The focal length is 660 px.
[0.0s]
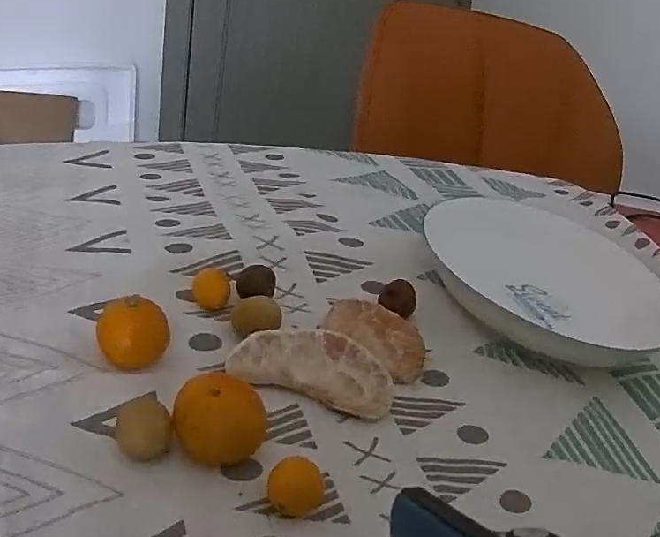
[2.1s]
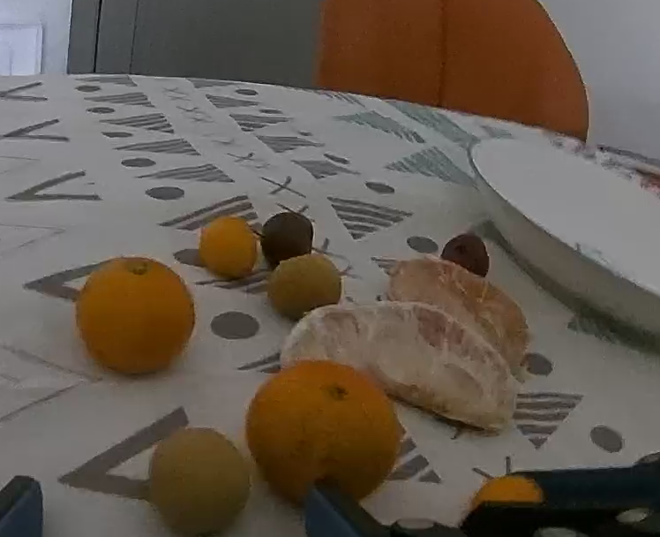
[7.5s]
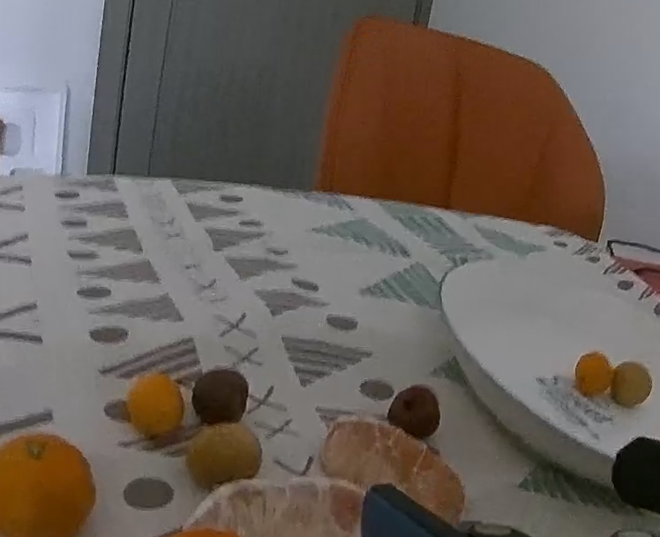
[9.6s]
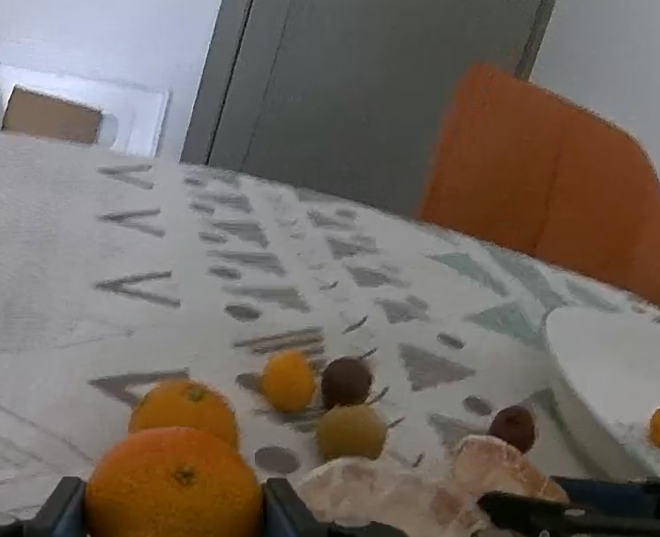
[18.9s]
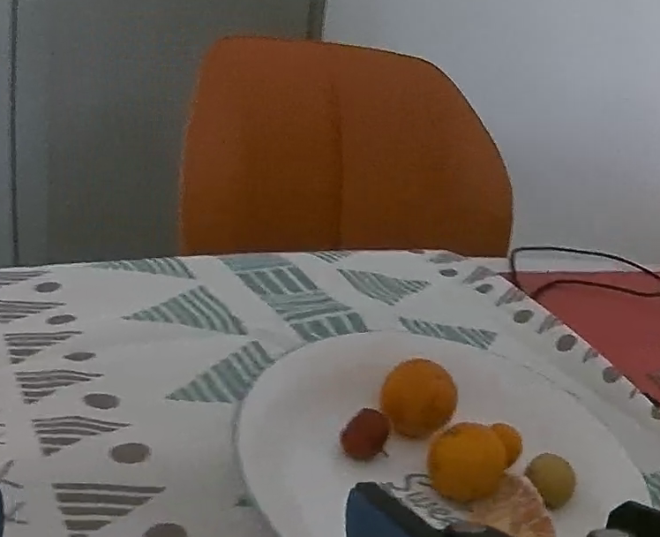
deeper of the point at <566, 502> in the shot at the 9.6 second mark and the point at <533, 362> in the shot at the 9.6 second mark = The point at <533, 362> in the shot at the 9.6 second mark
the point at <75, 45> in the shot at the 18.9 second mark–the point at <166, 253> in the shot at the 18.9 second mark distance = 62.5 centimetres
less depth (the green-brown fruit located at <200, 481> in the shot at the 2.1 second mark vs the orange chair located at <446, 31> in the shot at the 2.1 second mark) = The green-brown fruit
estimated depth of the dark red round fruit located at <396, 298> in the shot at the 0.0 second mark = 41.6 centimetres
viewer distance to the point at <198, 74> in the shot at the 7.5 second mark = 165.0 centimetres
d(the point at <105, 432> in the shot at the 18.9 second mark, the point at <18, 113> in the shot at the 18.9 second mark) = 140.7 centimetres
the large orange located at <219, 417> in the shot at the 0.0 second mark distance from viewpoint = 27.3 centimetres
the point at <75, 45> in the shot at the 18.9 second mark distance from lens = 146.2 centimetres
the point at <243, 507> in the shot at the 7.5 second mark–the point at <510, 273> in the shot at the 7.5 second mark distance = 26.8 centimetres
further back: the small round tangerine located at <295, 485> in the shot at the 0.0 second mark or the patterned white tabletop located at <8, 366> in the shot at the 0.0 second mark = The patterned white tabletop
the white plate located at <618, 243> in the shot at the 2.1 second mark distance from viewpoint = 42.4 centimetres
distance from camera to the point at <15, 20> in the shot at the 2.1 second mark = 143.7 centimetres
